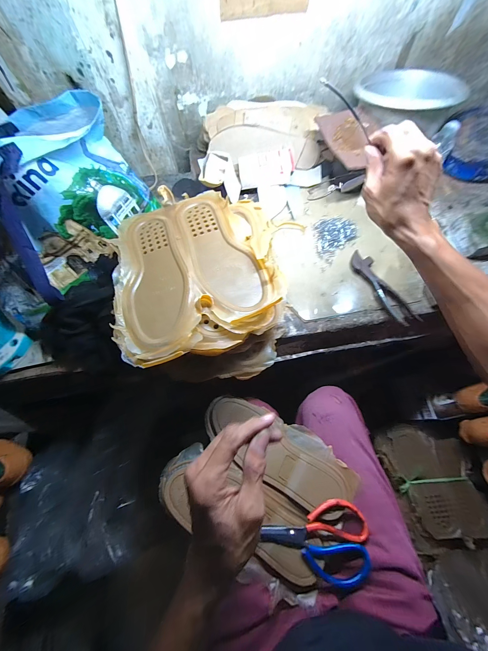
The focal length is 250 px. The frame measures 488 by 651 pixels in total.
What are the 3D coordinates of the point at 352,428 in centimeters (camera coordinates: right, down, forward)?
(20.5, 19.5, 46.6)

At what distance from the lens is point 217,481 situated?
0.726 feet

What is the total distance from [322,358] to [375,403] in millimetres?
277

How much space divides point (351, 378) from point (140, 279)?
0.989 m

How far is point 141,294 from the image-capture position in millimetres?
387

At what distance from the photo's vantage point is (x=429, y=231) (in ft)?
1.021

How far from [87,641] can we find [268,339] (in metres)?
0.946

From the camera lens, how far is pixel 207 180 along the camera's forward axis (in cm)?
53.8

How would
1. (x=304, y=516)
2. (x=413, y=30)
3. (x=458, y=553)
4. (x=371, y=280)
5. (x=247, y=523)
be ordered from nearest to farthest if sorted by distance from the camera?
(x=247, y=523) → (x=304, y=516) → (x=371, y=280) → (x=413, y=30) → (x=458, y=553)

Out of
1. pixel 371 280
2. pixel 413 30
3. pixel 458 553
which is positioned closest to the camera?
pixel 371 280

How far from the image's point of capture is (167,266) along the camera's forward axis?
40.7 cm

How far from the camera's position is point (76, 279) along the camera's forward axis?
0.489m

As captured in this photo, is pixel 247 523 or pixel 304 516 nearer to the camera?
pixel 247 523

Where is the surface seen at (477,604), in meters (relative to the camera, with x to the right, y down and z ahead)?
(0.608, 0.725, 0.638)

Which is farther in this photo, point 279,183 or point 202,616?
point 279,183

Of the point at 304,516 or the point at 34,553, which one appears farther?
the point at 34,553

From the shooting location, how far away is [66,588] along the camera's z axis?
24.54 inches

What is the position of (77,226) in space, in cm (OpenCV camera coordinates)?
(-29.9, -17.8, 43.9)

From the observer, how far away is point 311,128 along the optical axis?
0.625 metres

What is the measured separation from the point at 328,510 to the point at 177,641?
26.7cm

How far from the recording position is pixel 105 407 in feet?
1.934

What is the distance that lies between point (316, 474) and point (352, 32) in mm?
954

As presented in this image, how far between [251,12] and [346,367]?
1119 mm
